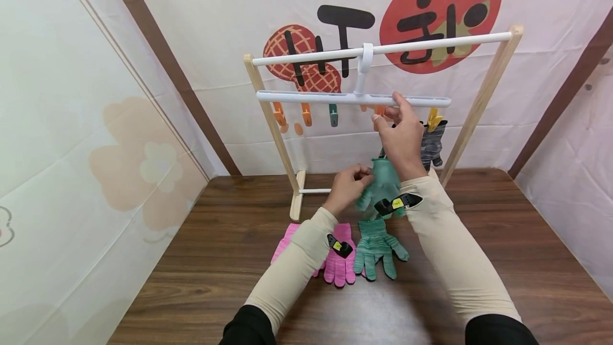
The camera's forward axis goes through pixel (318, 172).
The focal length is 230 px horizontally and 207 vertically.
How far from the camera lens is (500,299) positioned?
0.955 ft

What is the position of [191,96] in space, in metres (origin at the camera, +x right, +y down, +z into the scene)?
(-0.344, -0.229, 0.622)

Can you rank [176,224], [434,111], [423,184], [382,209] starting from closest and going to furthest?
[423,184] → [382,209] → [434,111] → [176,224]

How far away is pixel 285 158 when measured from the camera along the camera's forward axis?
59.4 centimetres

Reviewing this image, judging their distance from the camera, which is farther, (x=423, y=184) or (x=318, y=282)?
(x=318, y=282)

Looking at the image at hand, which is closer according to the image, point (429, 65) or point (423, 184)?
point (423, 184)

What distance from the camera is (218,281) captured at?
1.830 ft

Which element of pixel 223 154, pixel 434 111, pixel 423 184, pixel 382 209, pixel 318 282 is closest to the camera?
pixel 423 184

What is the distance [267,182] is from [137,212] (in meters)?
0.38

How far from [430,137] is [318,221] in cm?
33.3

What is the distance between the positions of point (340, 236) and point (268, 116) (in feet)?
1.23

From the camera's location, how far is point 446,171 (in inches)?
24.06

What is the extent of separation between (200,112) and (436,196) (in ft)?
2.10

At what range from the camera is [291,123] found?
0.67 metres

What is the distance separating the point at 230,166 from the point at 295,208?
0.32 metres

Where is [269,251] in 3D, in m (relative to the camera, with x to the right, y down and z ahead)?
(-0.128, 0.233, 0.609)

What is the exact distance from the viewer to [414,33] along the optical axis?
0.50 m

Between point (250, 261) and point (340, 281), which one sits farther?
point (250, 261)

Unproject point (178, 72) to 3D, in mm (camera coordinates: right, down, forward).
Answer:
(-349, -276, 572)

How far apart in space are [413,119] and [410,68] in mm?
258

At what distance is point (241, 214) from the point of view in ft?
2.33

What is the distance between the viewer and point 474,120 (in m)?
0.47

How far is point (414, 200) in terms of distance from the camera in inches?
14.35
